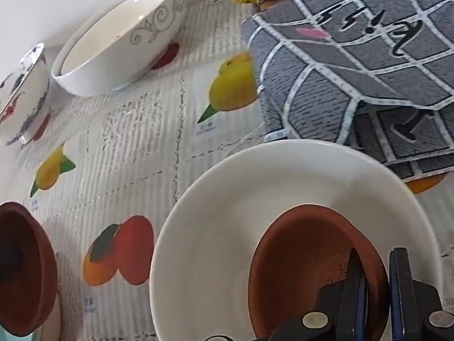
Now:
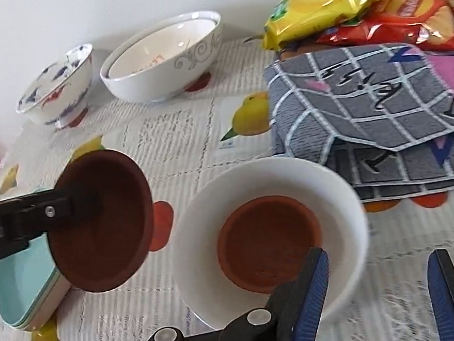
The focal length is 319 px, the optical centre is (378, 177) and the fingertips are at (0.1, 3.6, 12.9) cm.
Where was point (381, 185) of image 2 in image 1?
[423, 158]
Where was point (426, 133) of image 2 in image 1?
out of view
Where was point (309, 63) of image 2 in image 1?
[297, 8]
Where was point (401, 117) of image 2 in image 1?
[429, 63]
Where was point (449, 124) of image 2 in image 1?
out of view
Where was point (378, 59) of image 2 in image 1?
out of view
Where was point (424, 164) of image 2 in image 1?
out of view
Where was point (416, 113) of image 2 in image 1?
[446, 57]
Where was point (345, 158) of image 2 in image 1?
[368, 125]
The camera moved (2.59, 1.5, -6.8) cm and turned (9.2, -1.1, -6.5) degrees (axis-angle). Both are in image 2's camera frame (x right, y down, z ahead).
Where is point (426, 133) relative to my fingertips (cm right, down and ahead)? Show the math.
Same point in image 1: out of view, so can't triangulate
Depth by eye ~ 26.9 cm
Right of the camera = (x - centre x) * depth / focal length = (426 - 378) * 26.9 / 319 = 4.0 cm
Down from the camera = (y - centre y) * depth / focal length = (133 - 177) * 26.9 / 319 = -3.7 cm
From the fingertips = (right, down, depth) - fingertips = (4.0, -3.7, 26.9) - (0.1, 3.6, 12.9) = (3.9, -7.3, 14.0) cm
Between the fingers? no
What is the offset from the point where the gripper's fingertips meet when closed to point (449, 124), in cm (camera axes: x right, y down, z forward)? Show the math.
Same point in image 1: out of view, so can't triangulate
Depth by eye ~ 27.7 cm
Right of the camera ~ 6.3 cm
Down from the camera ~ -4.7 cm
From the fingertips = (right, down, depth) - fingertips = (6.3, -4.7, 27.7) - (0.1, 3.6, 12.9) = (6.2, -8.3, 14.8) cm
Between the fingers? no
